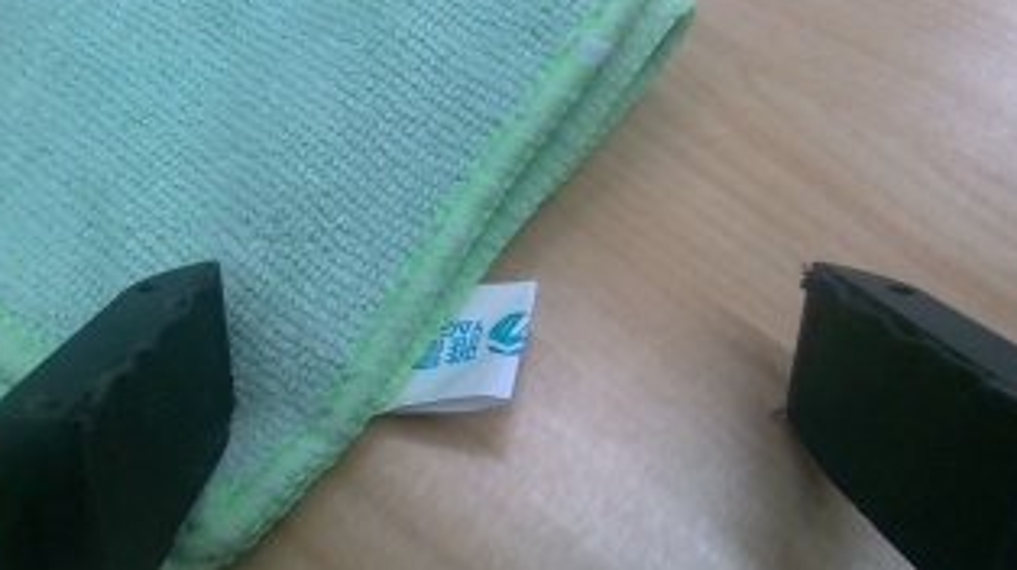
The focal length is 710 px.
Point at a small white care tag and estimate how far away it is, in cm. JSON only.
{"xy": [461, 383], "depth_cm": 10.0}
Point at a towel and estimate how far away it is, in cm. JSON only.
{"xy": [280, 76], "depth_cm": 10.0}
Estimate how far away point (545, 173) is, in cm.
9.8
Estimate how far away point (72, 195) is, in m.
0.101
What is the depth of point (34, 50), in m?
0.124
